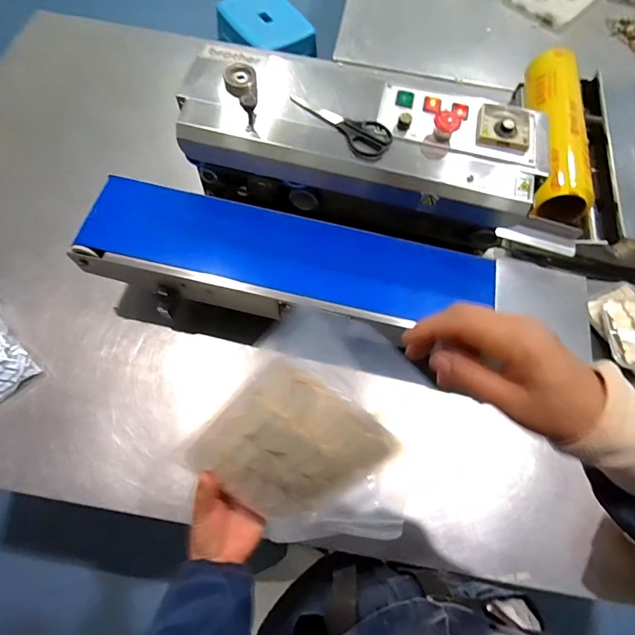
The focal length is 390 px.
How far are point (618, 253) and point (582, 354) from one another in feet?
1.114

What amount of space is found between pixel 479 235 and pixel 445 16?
2.705 ft

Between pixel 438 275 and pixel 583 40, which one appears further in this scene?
pixel 583 40

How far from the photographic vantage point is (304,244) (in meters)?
0.629

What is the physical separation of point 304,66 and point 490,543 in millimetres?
776

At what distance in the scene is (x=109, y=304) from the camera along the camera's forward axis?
706 millimetres

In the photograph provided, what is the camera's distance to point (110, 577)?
109.7 cm

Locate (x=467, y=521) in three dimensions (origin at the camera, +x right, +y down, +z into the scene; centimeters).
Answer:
(22.7, 31.0, 59.6)

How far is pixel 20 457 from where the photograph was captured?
0.578m

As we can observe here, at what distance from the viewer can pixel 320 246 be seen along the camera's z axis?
628mm

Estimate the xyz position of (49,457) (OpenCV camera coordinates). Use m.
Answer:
(-0.400, 0.208, 0.586)

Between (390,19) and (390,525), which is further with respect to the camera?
(390,19)

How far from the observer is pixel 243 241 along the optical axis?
62.1 centimetres

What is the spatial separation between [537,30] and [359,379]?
1066mm

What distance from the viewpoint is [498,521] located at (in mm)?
597

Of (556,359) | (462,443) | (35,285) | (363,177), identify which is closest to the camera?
(556,359)

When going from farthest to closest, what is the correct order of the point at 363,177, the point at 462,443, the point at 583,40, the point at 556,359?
the point at 583,40 > the point at 462,443 > the point at 363,177 > the point at 556,359

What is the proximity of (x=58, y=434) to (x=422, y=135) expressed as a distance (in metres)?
0.701

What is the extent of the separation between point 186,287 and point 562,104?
2.590ft

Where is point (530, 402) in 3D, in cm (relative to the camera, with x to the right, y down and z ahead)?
(13.1, 5.2, 24.2)

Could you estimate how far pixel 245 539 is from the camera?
41.5 centimetres

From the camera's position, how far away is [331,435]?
1.080 ft

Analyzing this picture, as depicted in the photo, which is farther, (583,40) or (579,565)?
(583,40)
